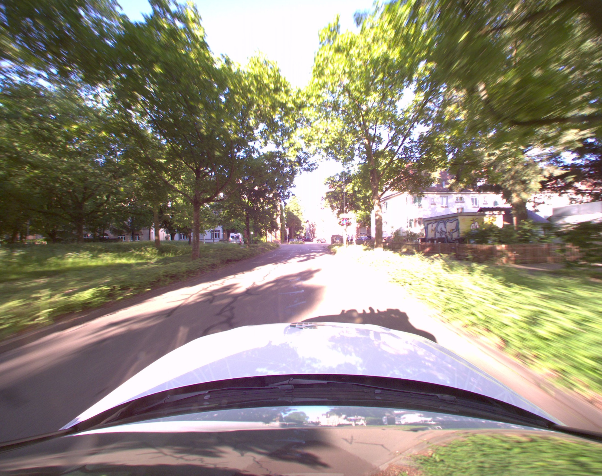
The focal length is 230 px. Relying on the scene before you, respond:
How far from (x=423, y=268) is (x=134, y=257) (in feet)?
52.1

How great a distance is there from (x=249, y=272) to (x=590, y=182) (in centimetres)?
2416

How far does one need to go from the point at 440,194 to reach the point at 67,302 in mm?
33682

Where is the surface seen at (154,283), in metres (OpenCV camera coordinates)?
(-4.81, 1.47, 7.18)

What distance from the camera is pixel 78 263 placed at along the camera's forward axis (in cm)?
1074

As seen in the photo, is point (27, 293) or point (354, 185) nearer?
point (27, 293)

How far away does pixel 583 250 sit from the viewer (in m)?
6.58

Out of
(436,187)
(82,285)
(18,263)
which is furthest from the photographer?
(436,187)

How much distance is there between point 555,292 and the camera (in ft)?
10.8

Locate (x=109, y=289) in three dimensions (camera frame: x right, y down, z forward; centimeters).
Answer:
(-491, 130, 566)

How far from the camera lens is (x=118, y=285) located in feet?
19.3

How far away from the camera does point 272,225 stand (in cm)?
3245

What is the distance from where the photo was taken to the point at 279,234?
195ft

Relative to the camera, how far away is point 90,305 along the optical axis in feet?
16.6

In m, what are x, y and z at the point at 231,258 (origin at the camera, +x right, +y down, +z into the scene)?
(-4.60, 1.34, 14.03)

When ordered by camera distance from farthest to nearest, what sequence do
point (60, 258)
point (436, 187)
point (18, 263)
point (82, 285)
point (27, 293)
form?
1. point (436, 187)
2. point (60, 258)
3. point (18, 263)
4. point (82, 285)
5. point (27, 293)

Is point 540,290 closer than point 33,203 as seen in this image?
Yes

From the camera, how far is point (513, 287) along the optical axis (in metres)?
3.64

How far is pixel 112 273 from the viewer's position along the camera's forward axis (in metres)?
6.58

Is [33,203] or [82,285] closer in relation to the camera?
[82,285]

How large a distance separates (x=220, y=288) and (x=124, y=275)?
270 centimetres

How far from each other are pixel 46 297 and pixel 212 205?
20749 millimetres

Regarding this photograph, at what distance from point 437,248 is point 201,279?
12964mm
